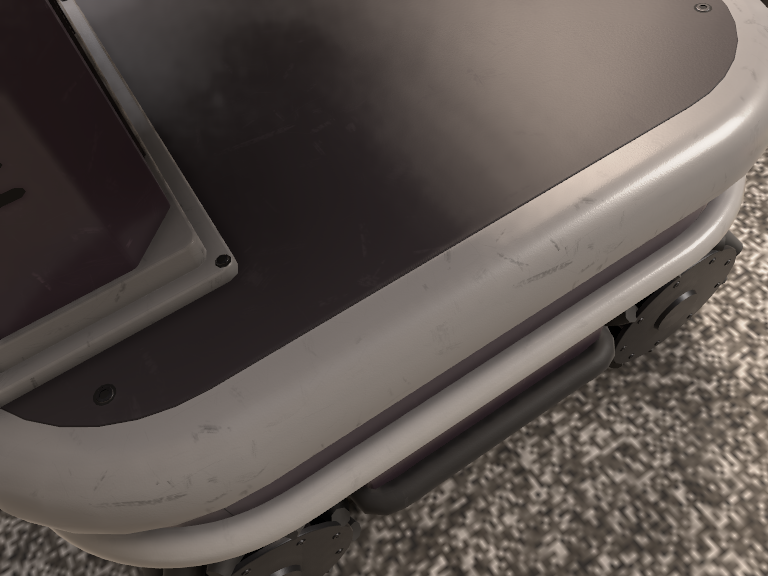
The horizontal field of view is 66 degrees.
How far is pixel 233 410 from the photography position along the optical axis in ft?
0.68

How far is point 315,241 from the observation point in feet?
0.81

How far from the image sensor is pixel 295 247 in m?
0.24

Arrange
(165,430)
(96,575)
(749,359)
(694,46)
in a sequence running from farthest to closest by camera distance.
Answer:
(749,359), (96,575), (694,46), (165,430)

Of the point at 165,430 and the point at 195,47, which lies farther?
the point at 195,47

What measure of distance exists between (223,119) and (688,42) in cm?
23.0

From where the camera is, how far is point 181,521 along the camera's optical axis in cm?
21.8

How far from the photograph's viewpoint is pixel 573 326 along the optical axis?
296 mm

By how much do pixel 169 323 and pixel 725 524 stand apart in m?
0.37

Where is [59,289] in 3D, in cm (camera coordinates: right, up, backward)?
(-11.5, -0.1, -21.1)

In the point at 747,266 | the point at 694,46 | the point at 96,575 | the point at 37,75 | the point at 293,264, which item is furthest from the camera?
the point at 747,266

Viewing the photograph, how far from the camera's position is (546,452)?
1.412 feet

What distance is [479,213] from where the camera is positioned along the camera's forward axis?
243 mm

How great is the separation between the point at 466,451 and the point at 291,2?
281mm

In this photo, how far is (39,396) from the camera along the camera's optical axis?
8.64 inches

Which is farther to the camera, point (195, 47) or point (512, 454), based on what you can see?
point (512, 454)

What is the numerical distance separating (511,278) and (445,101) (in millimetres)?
103

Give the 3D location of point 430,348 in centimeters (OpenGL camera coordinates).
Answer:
(1.8, -2.3, -22.6)

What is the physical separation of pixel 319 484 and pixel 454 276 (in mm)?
113

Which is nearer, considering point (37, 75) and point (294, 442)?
point (37, 75)

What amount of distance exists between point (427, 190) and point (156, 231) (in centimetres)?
11.1

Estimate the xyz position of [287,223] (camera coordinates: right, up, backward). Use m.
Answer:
(-0.041, 0.027, -0.253)

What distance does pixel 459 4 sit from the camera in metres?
0.33
